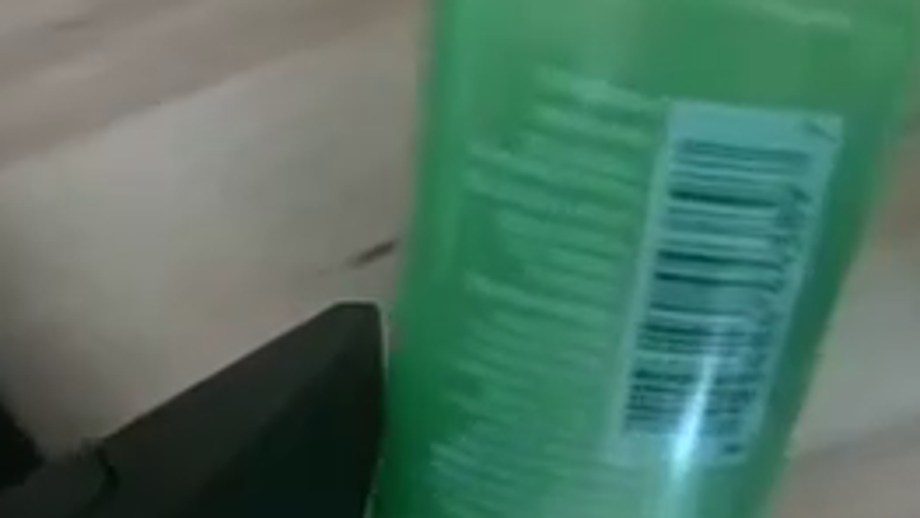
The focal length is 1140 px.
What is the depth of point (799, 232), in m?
0.087
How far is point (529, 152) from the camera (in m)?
0.086
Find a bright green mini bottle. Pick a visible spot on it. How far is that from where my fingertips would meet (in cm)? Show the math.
Where the fingertips would meet: at (696, 324), depth ≈ 11.0 cm
Bright green mini bottle: at (638, 309), depth ≈ 8.7 cm
Forward = object depth − fingertip depth = 8.7 − 11.0 = -2.3 cm
Right of the fingertips ≈ -0.7 cm
Down from the fingertips ≈ -0.5 cm
Straight-line distance = √(forward² + right² + down²) = √((-2.3)² + (-0.7)² + (-0.5)²) = 2.5 cm
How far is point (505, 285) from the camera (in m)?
0.089
